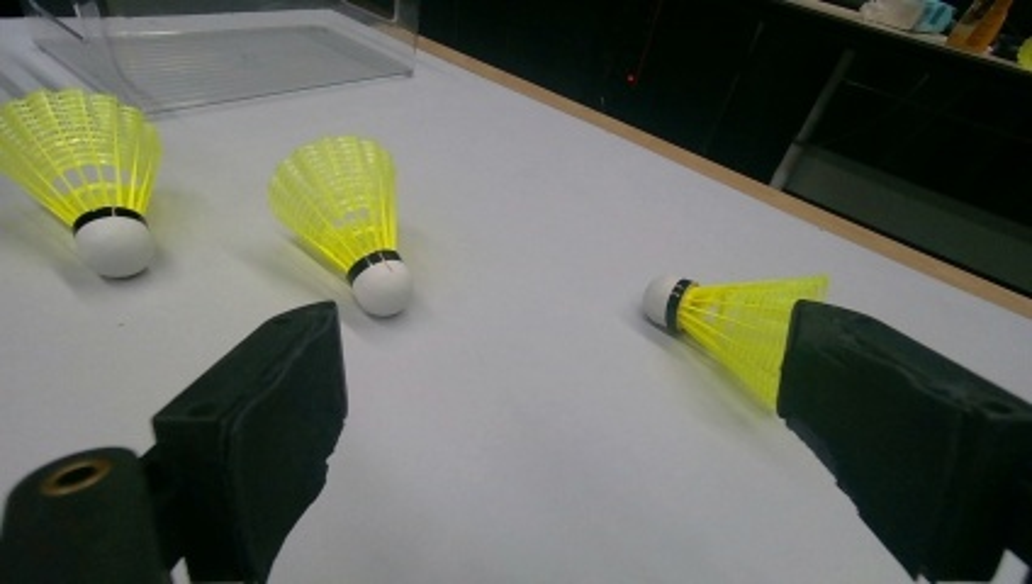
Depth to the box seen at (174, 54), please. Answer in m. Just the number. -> 0.339
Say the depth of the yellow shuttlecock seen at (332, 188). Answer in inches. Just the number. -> 9.5
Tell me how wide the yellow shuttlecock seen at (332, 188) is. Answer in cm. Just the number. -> 4.6
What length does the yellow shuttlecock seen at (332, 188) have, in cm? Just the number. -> 6.8
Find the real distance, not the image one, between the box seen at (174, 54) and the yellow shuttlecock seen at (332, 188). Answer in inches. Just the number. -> 7.8
